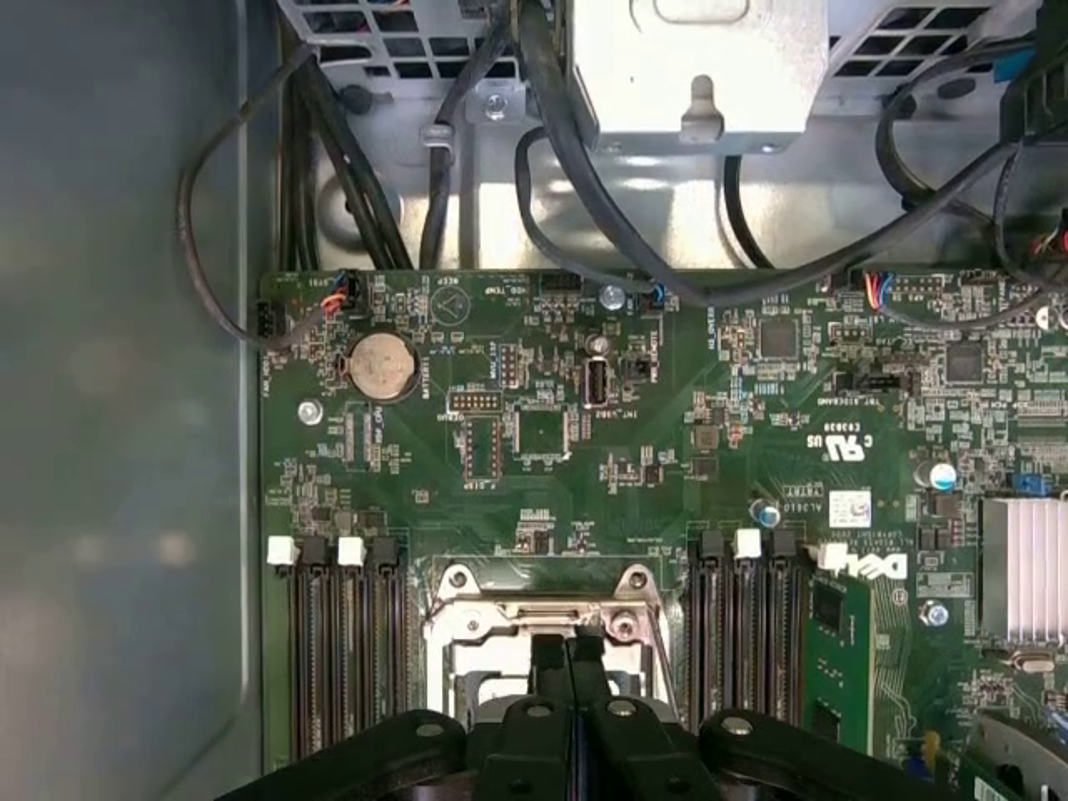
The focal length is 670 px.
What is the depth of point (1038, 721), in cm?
20.5
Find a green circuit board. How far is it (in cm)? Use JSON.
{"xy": [506, 426], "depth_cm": 20.6}
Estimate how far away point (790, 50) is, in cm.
12.3
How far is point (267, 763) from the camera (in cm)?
20.6
